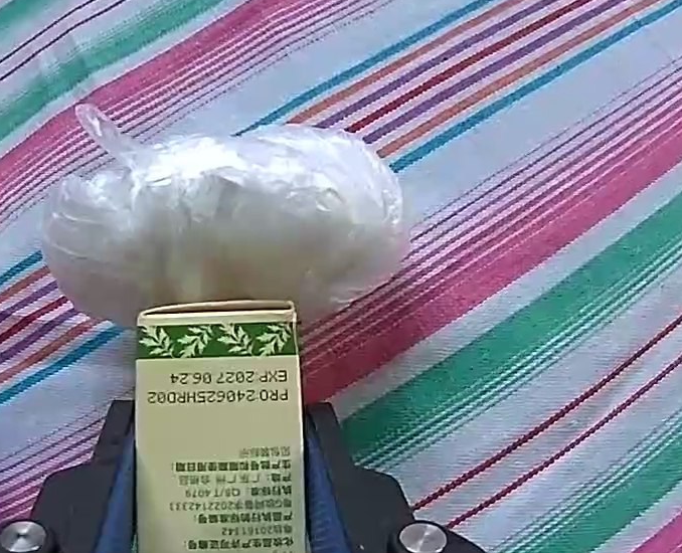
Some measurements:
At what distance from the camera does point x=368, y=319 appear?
14.2 cm
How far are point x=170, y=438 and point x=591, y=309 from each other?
9.8 cm
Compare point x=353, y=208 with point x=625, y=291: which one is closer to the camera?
point x=353, y=208
